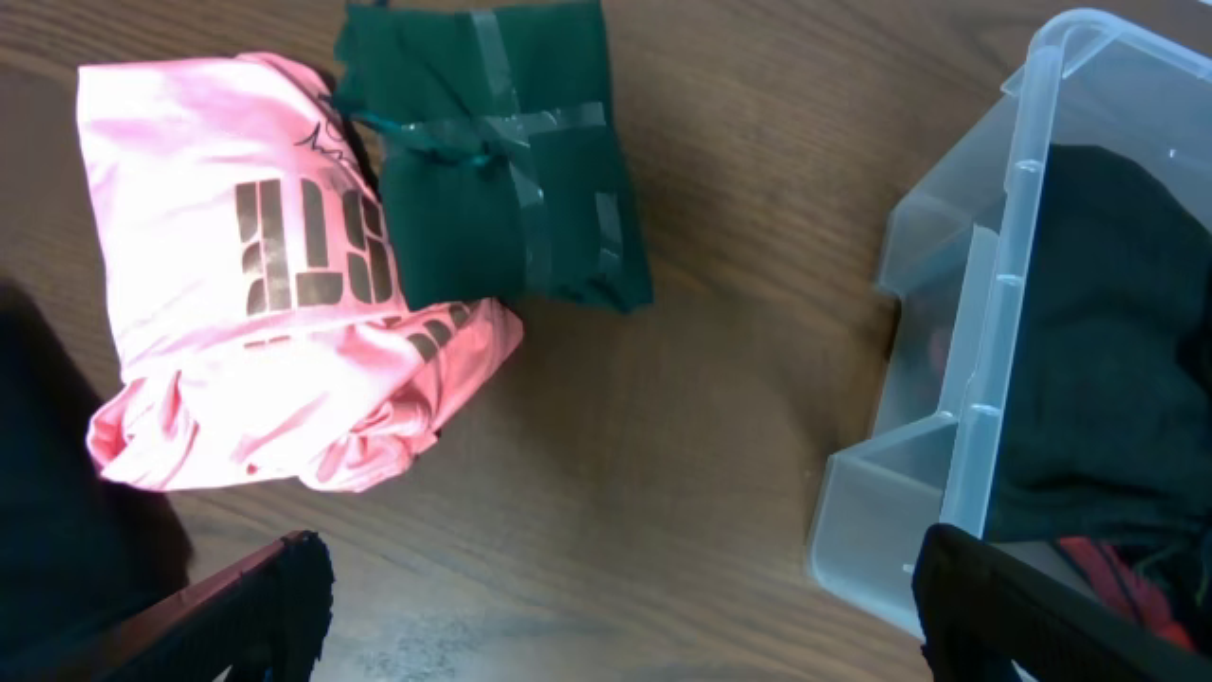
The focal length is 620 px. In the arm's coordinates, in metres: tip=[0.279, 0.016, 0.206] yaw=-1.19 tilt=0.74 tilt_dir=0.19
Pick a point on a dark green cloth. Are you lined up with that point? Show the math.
Dark green cloth: pixel (1105, 457)
Going straight down, the gripper lands at: (534, 525)
Gap right in the image ~ 0.242 m
Gap up in the image ~ 0.030 m
Image right, in the arm's axes = (cos(yaw), sin(yaw)) = (cos(-1.19), sin(-1.19)) = (0.372, -0.928)
Image up, in the arm's axes = (-sin(yaw), cos(yaw)) = (0.928, 0.372)
Move = gap right * image right + gap up * image up = 0.242 * (0.372, -0.928) + 0.030 * (0.928, 0.372) = (0.118, -0.213) m
Goal = tip + move = (0.279, 0.016) + (0.118, -0.213) = (0.397, -0.197) m
Length of the move = sqrt(0.118**2 + (-0.213)**2) = 0.244 m
Lined up (within 0.02 m)? 0.244 >= 0.02, so no
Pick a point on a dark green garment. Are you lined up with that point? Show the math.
Dark green garment: pixel (419, 78)
Going straight down, the gripper lands at: (534, 525)
Gap right in the image ~ -0.065 m
Gap up in the image ~ 0.205 m
Image right, in the arm's axes = (cos(yaw), sin(yaw)) = (cos(-1.19), sin(-1.19)) = (0.372, -0.928)
Image up, in the arm's axes = (-sin(yaw), cos(yaw)) = (0.928, 0.372)
Move = gap right * image right + gap up * image up = -0.065 * (0.372, -0.928) + 0.205 * (0.928, 0.372) = (0.166, 0.137) m
Goal = tip + move = (0.279, 0.016) + (0.166, 0.137) = (0.445, 0.153) m
Length of the move = sqrt(0.166**2 + 0.137**2) = 0.215 m
Lined up (within 0.02 m)? 0.215 >= 0.02, so no
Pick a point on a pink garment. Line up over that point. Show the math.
Pink garment: pixel (296, 379)
Going straight down, the gripper lands at: (534, 525)
Gap right in the image ~ -0.106 m
Gap up in the image ~ 0.061 m
Image right, in the arm's axes = (cos(yaw), sin(yaw)) = (cos(-1.19), sin(-1.19)) = (0.372, -0.928)
Image up, in the arm's axes = (-sin(yaw), cos(yaw)) = (0.928, 0.372)
Move = gap right * image right + gap up * image up = -0.106 * (0.372, -0.928) + 0.061 * (0.928, 0.372) = (0.017, 0.121) m
Goal = tip + move = (0.279, 0.016) + (0.017, 0.121) = (0.296, 0.137) m
Length of the move = sqrt(0.017**2 + 0.121**2) = 0.122 m
Lined up to begin with (within 0.02 m)? 0.122 >= 0.02, so no
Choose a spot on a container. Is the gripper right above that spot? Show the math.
Container: pixel (1108, 88)
Going straight down, the gripper lands at: (534, 525)
Gap right in the image ~ 0.241 m
Gap up in the image ~ 0.190 m
Image right, in the arm's axes = (cos(yaw), sin(yaw)) = (cos(-1.19), sin(-1.19)) = (0.372, -0.928)
Image up, in the arm's axes = (-sin(yaw), cos(yaw)) = (0.928, 0.372)
Move = gap right * image right + gap up * image up = 0.241 * (0.372, -0.928) + 0.190 * (0.928, 0.372) = (0.266, -0.153) m
Goal = tip + move = (0.279, 0.016) + (0.266, -0.153) = (0.545, -0.137) m
Length of the move = sqrt(0.266**2 + (-0.153)**2) = 0.307 m
Lined up (within 0.02 m)? 0.307 >= 0.02, so no
